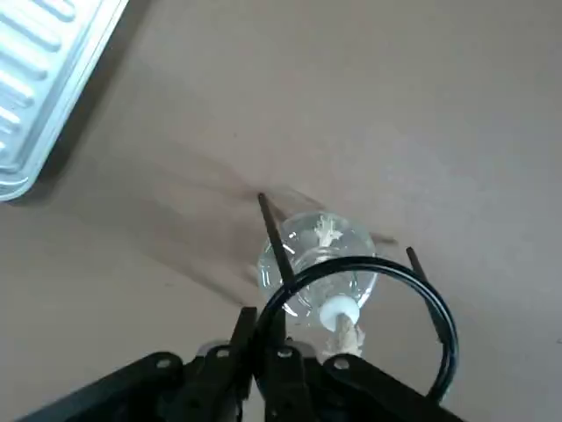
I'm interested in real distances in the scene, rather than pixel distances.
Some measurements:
The direct distance between point (342, 305) and point (223, 132) works out to 0.140 m.
The direct distance between point (275, 241) and point (297, 207) works out to 0.051 m.
The direct distance between point (321, 24) and point (368, 61) works out to 0.040 m.
